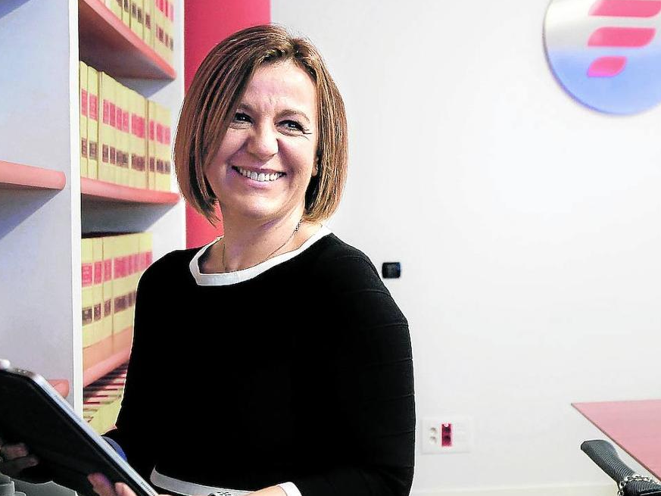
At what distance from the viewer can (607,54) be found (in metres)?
3.38

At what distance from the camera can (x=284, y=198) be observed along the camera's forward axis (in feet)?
3.59

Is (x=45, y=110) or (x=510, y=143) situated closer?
(x=45, y=110)

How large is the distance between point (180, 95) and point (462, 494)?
2148 mm

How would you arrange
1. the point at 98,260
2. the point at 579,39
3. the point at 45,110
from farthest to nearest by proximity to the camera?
the point at 579,39, the point at 98,260, the point at 45,110

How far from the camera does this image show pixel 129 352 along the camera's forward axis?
2.05 meters

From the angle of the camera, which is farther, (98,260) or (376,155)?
(376,155)

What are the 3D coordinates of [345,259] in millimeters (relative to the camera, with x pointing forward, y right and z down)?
(1046, 21, 16)

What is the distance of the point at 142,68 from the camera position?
237 centimetres

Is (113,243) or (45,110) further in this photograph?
(113,243)

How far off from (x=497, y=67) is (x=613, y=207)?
839 mm

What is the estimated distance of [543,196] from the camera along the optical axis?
3429 millimetres

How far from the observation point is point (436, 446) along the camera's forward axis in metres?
3.40

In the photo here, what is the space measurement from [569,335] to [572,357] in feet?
0.34

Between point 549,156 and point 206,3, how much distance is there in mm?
1686

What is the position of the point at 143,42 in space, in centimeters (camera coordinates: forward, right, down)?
(211, -52, -58)

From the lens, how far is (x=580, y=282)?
344 cm

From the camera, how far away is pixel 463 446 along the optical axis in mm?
3411

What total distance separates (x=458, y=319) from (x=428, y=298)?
0.54ft

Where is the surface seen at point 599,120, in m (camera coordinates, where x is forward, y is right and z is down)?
(3.43, 1.23, -0.58)

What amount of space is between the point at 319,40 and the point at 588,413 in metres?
1.96

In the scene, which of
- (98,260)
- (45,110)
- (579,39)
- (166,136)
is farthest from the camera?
(579,39)

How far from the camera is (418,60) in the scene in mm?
3355
